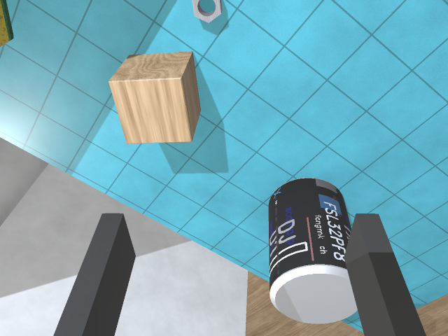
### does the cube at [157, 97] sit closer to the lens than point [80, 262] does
yes

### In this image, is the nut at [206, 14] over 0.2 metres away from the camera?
yes

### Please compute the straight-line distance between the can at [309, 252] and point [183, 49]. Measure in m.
0.183 metres

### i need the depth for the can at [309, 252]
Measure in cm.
28.0 centimetres

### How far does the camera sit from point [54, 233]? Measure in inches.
25.6 inches

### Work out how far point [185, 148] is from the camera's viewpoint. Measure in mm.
347 millimetres

